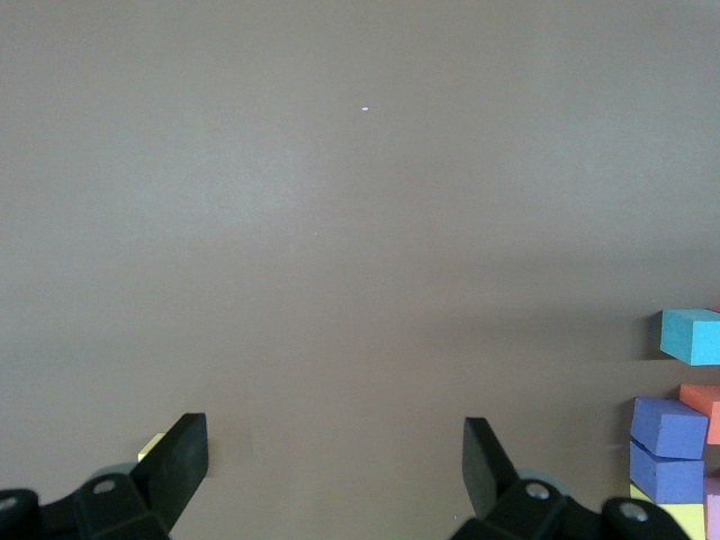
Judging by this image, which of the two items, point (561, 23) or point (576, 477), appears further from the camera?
point (576, 477)

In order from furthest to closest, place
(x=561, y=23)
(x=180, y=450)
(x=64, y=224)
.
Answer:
(x=64, y=224), (x=561, y=23), (x=180, y=450)

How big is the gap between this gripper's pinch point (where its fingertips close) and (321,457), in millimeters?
535

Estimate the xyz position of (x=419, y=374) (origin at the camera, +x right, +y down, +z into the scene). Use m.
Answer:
(0.080, 0.143, 0.629)

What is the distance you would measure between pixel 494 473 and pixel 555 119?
0.570 meters

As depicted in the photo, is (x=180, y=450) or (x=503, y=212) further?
(x=503, y=212)

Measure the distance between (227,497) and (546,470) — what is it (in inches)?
19.05

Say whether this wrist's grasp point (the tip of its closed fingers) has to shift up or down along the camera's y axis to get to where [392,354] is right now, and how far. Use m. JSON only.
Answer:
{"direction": "down", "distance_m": 0.053}

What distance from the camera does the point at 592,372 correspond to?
62.0 centimetres

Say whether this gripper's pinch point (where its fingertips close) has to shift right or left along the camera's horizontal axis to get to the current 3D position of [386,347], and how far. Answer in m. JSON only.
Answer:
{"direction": "right", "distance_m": 0.043}

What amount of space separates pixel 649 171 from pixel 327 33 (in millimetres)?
467

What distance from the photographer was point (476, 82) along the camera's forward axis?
572 mm

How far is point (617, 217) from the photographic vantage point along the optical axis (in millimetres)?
589

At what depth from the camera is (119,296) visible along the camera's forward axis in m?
0.630

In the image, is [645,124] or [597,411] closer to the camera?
[645,124]

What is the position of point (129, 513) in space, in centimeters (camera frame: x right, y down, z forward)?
(-5.0, 5.1, 9.3)

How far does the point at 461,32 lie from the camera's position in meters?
0.564

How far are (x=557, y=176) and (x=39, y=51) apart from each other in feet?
2.363

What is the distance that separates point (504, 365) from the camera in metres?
0.623

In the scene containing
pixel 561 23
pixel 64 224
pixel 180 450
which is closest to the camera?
pixel 180 450

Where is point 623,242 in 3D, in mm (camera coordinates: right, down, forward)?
(357, -45, 594)

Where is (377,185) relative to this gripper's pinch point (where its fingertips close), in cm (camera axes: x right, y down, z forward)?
(2.9, -18.5, 43.1)

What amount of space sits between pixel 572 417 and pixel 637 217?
297mm

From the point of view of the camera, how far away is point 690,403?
599mm

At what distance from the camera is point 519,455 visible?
0.640 meters

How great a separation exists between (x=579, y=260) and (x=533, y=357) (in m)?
0.150

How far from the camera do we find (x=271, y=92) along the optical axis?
58.4 centimetres
